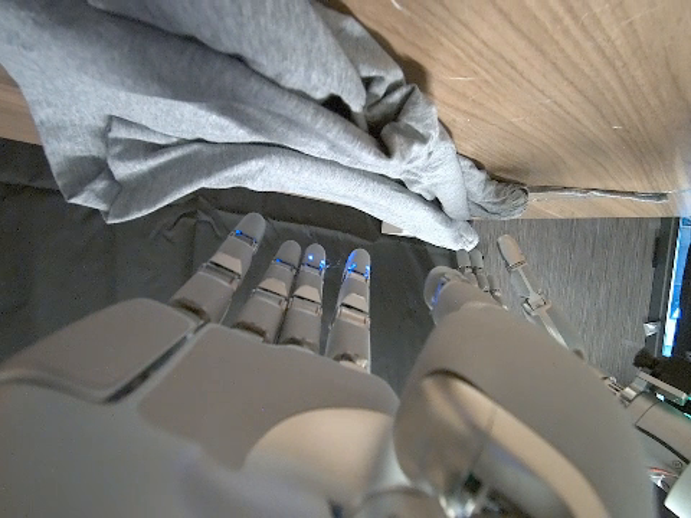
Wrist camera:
- If I'm looking through this camera, how far away is the spot at (671,232)? (in cm)
- It's about 151.6 centimeters away.
- How far would I have to move to get from the spot at (671,232) to the spot at (29,74) in a straight line? (in cm)
- Around 211.4 centimeters.
- Does the spot at (444,55) appear closer to the camera than the spot at (654,147) in this picture? Yes or no?
- yes
- For this photo, is the spot at (531,230) or the spot at (464,216) closer to the camera?
- The spot at (464,216), it seems.
